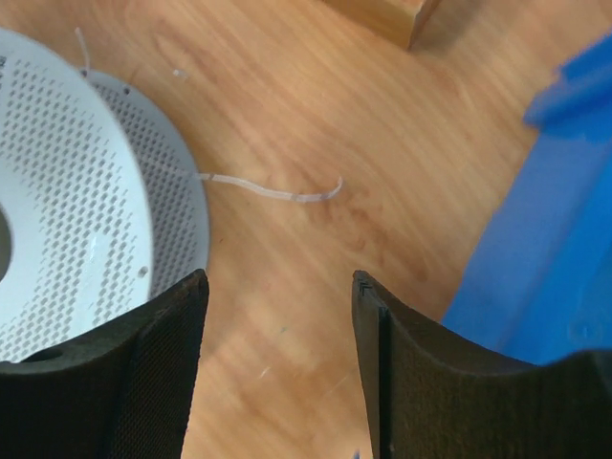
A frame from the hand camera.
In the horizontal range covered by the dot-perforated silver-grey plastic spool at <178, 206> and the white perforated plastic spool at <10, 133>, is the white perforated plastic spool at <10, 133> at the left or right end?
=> Left.
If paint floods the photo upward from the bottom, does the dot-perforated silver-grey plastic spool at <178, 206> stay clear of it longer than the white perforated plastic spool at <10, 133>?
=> No.
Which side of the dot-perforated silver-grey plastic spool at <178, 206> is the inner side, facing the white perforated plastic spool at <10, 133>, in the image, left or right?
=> Left.
